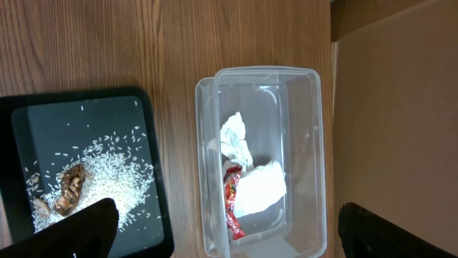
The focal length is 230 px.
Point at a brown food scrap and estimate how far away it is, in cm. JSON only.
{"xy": [74, 176], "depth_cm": 32.0}
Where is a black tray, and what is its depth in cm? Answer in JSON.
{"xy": [15, 104], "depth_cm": 30.3}
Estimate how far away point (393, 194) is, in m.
0.435
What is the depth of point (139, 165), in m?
0.371
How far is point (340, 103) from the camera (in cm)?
57.4
